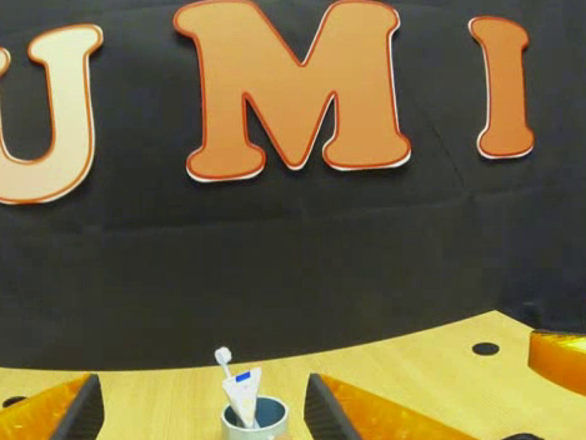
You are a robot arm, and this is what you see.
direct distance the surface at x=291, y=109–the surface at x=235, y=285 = 26.5 cm
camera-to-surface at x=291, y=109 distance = 47.4 cm
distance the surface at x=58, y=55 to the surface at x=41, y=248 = 27.8 cm
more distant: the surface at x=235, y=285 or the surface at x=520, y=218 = the surface at x=520, y=218
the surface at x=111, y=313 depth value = 47.3 cm
